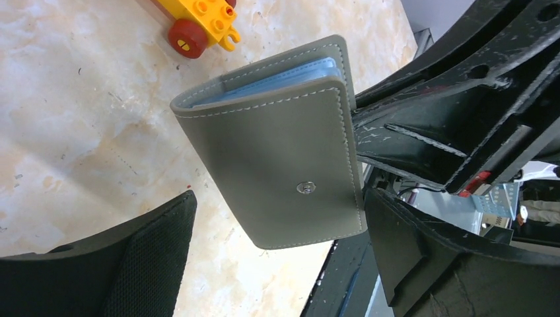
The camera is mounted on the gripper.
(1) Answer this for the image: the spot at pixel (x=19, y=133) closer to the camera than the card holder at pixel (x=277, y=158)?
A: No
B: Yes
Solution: A: No
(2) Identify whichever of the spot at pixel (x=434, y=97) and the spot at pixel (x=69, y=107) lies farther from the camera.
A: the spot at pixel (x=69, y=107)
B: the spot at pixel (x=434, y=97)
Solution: A: the spot at pixel (x=69, y=107)
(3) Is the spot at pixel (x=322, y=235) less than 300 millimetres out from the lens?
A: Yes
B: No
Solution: A: Yes
